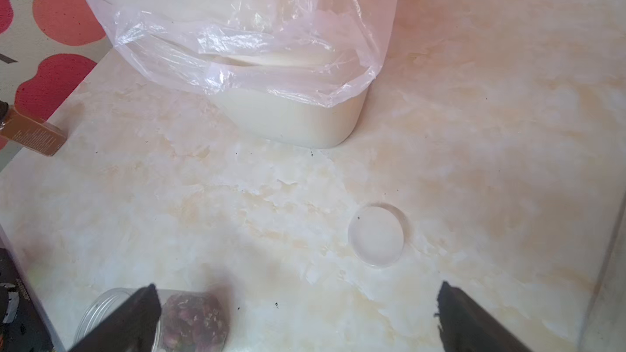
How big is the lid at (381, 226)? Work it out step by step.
True size ≈ 6.2 cm
Opposite edges: (365, 262), (391, 205)
Size in the image = √((391 − 365)² + (262 − 205)²) = 63 px
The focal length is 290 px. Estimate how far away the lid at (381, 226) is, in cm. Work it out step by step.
Distance from the camera = focal length × true size / size in the image = 290 × 6.2 / 63 = 28.5 cm
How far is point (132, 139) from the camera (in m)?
0.481
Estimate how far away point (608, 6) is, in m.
0.341
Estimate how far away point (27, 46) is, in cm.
56.0
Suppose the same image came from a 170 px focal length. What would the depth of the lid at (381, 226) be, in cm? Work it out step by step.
Distance from the camera = focal length × true size / size in the image = 170 × 6.2 / 63 = 16.7 cm
